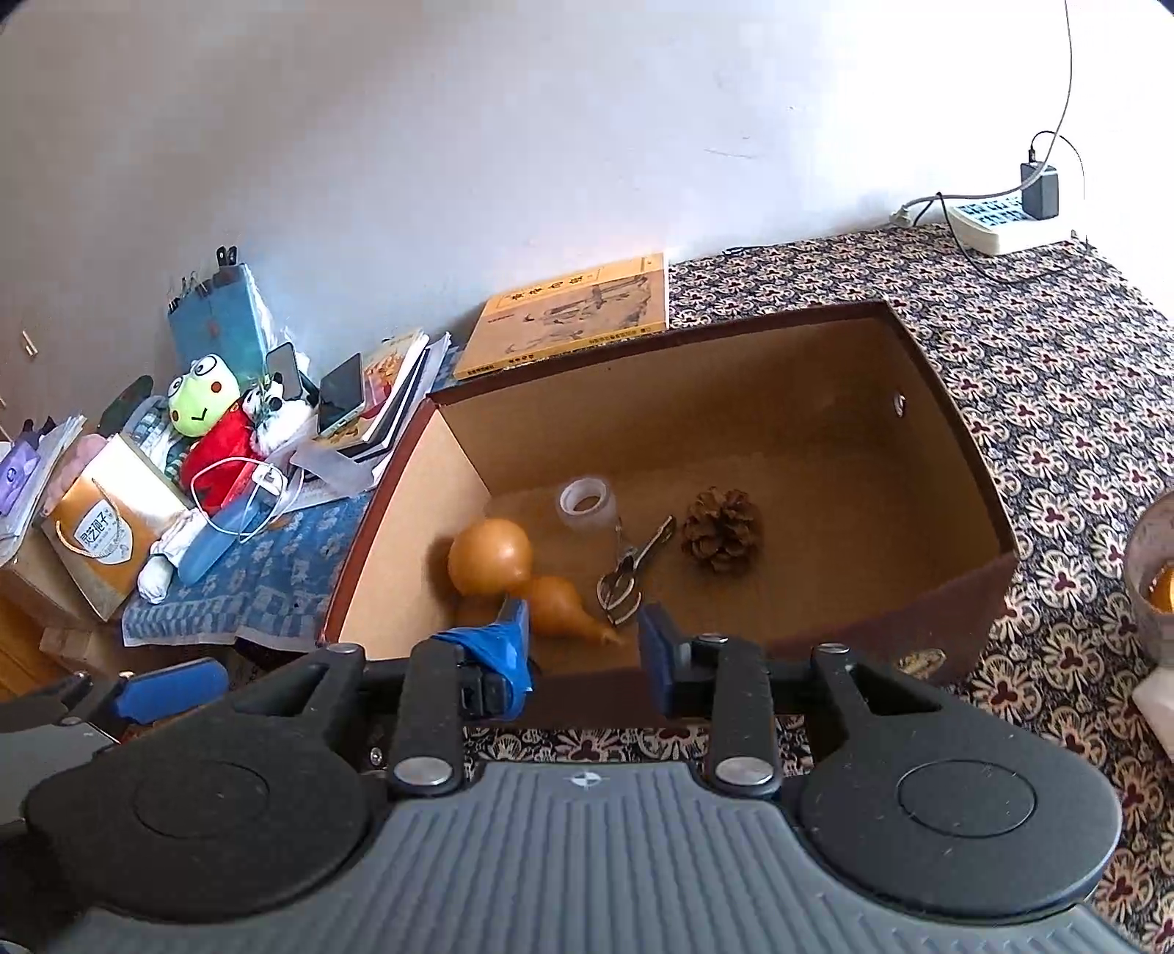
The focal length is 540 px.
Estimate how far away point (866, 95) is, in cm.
44.1
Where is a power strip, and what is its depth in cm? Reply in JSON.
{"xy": [996, 227], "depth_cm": 42.1}
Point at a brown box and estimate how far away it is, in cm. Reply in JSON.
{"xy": [821, 412], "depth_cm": 33.4}
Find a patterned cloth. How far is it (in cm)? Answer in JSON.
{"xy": [1012, 356], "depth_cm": 33.9}
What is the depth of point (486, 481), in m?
0.41
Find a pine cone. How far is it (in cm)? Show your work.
Pixel: (719, 538)
Opposite edges: (718, 571), (725, 492)
Apparent size = √((725 - 718)² + (571 - 492)²) = 79 px
Physical size ≈ 4.5 cm
Depth = focal length · physical size / apparent size = 540 · 4.5 / 79 = 30.8 cm
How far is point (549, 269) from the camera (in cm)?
67.3
